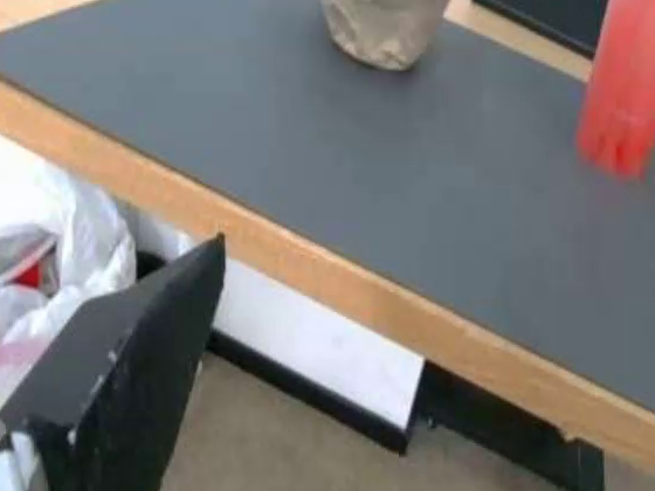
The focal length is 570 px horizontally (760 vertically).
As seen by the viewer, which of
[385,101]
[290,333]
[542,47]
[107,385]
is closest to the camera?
[107,385]

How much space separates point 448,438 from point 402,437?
133 millimetres

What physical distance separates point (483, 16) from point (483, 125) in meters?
0.266

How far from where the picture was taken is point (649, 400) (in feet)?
0.827

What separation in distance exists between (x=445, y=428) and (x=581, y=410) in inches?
42.93

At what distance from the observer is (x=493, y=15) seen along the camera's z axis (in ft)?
2.194

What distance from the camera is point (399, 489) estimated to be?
1.169m

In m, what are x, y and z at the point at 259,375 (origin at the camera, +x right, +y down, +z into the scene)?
(-0.150, 0.222, 1.310)

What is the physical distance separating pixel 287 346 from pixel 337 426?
173 mm

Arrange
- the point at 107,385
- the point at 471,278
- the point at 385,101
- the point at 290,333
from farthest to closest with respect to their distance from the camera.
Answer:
the point at 290,333 > the point at 385,101 > the point at 471,278 > the point at 107,385

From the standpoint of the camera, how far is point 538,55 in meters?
0.593

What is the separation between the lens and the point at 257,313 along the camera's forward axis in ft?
4.197

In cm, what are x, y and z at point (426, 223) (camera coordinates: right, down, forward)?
(5.7, -0.9, 31.8)

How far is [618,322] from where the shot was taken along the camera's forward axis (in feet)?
0.946

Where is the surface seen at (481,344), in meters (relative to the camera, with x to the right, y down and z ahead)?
(0.074, 0.036, 0.266)

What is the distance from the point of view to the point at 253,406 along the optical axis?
126.4cm

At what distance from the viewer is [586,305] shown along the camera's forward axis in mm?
293

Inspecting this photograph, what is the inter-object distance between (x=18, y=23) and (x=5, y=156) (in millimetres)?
694

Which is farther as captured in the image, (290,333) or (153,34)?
(290,333)

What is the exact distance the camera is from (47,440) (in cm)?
8.4

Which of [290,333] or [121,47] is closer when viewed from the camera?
[121,47]

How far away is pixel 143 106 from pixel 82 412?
0.893ft

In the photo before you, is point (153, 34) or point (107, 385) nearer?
point (107, 385)
